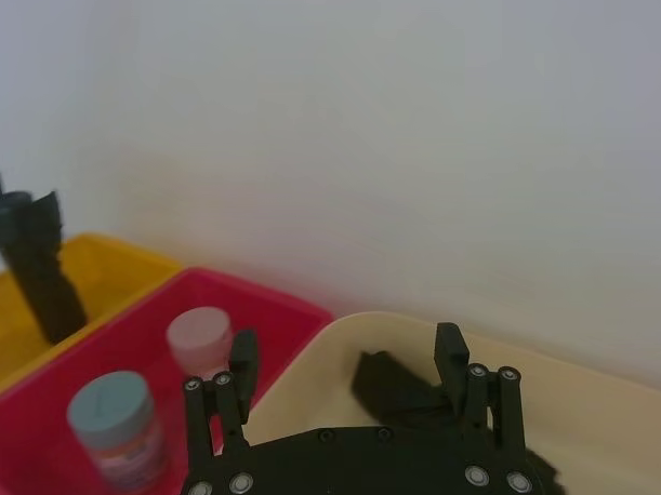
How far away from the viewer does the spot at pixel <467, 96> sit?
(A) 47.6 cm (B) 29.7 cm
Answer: B
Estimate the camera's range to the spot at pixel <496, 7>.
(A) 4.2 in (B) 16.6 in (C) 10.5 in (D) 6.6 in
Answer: C
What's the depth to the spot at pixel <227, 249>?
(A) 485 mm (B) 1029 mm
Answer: A
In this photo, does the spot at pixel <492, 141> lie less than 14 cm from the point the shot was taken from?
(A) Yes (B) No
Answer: B
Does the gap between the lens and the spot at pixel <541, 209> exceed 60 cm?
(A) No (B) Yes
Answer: A
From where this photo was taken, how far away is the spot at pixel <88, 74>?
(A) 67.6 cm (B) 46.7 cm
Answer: B
